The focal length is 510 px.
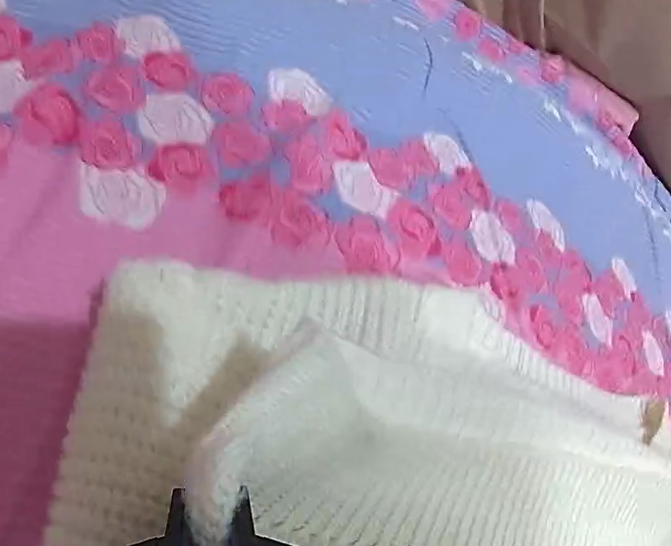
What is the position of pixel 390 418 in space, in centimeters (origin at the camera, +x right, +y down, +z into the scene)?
(2.0, 4.9, 17.2)

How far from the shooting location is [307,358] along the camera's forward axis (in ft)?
0.529

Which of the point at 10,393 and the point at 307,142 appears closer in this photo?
the point at 10,393

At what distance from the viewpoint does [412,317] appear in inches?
8.16

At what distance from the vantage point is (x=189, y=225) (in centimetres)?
18.5

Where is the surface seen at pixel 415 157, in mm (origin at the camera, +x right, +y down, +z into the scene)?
(46, -64, 278)

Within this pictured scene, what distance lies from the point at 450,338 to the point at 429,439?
5.2cm

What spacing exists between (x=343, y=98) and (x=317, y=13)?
0.266ft

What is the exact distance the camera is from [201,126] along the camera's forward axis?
214mm

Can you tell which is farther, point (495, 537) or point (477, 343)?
point (477, 343)

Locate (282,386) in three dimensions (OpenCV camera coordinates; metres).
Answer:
(-0.015, 0.034, 0.150)

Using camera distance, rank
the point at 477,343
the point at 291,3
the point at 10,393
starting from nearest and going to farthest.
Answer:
1. the point at 10,393
2. the point at 477,343
3. the point at 291,3

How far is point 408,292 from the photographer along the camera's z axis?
21.2cm

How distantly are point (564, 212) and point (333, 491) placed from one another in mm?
287

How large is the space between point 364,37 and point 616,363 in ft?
0.857

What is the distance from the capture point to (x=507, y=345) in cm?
23.9

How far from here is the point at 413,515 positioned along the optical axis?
15.5cm

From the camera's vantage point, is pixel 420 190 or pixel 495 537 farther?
pixel 420 190

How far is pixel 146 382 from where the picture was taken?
0.137 m

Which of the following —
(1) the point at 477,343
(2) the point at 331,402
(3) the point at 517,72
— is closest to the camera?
(2) the point at 331,402

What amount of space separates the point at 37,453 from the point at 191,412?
47 mm

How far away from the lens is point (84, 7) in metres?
0.216

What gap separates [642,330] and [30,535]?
16.03 inches
